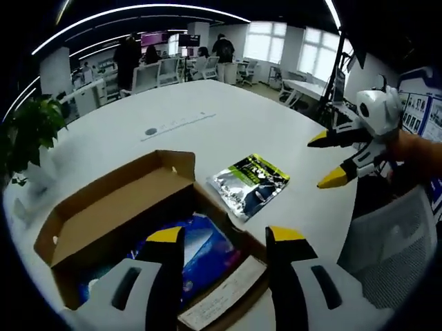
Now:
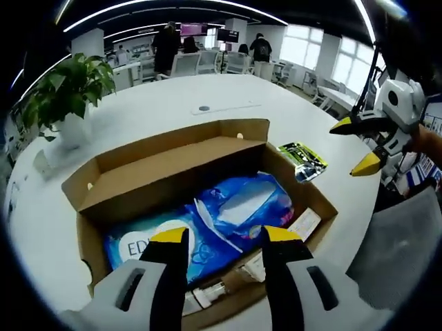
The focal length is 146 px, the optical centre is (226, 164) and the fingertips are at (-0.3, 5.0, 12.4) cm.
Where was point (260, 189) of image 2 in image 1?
[194, 237]
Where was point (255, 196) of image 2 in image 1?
[189, 245]
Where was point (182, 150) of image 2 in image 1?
[129, 190]
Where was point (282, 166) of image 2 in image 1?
[216, 209]
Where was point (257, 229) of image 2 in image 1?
[189, 283]
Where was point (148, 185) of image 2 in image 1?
[99, 239]
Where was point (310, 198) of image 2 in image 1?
[252, 246]
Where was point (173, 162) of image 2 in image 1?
[117, 210]
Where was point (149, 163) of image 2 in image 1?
[102, 207]
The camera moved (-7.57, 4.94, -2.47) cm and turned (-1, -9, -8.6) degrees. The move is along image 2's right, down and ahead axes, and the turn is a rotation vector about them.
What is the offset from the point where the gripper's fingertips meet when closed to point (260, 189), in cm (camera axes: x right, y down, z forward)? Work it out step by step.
Same point in image 1: (194, 237)
Lens distortion: too large to triangulate
Estimated depth ≈ 19.2 cm
Right of the camera ≈ 4.6 cm
Down from the camera ≈ 3.5 cm
From the fingertips = (right, down, depth) − fingertips = (4.6, 3.5, 19.2) − (-0.3, 5.0, 12.4) = (4.9, -1.5, 6.8) cm
Between the fingers? no
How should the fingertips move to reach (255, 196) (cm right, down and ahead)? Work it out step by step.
Same point in image 1: (189, 245)
Lens distortion: too large to triangulate
Estimated depth ≈ 18.6 cm
Right of the camera ≈ 3.8 cm
Down from the camera ≈ 4.2 cm
From the fingertips = (right, down, depth) − fingertips = (3.8, 4.2, 18.6) − (-0.3, 5.0, 12.4) = (4.1, -0.8, 6.2) cm
Between the fingers? no
